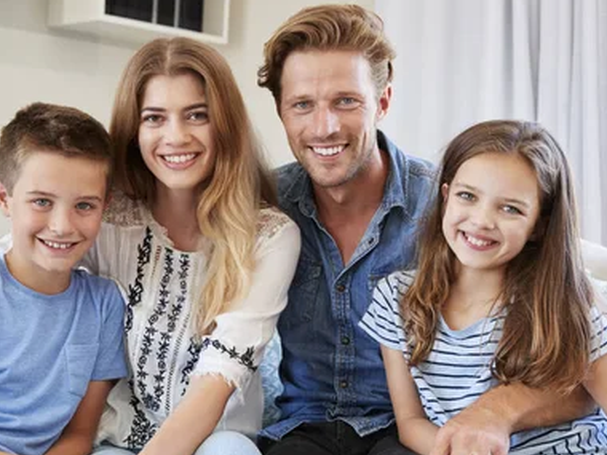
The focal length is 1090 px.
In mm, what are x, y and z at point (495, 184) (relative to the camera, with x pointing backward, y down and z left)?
(-1673, -66, -293)

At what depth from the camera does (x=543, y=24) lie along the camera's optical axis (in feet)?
10.8

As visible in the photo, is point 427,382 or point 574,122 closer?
point 427,382

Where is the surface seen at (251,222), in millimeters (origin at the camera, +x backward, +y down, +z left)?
(-1768, -8, 84)

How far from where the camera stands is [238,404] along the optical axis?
5.80 ft

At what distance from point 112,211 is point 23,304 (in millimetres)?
247

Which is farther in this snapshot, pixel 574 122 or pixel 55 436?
pixel 574 122

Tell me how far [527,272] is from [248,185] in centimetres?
47

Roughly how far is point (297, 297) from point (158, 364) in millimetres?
319

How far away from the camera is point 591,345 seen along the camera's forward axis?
1.61 meters

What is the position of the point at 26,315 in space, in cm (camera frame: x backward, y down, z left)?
(-165, 13, 42)

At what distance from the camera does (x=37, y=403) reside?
5.30ft

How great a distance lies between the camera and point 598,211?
3157 mm

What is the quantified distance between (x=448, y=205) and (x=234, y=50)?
2.18 m

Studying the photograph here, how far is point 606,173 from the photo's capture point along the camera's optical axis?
3181 millimetres

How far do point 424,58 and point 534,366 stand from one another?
2152 millimetres

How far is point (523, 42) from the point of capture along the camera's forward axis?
335cm

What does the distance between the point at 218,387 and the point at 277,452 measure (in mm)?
193

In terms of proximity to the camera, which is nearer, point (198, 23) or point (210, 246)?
point (210, 246)

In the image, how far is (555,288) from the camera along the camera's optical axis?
1.65m

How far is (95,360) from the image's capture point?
66.2 inches
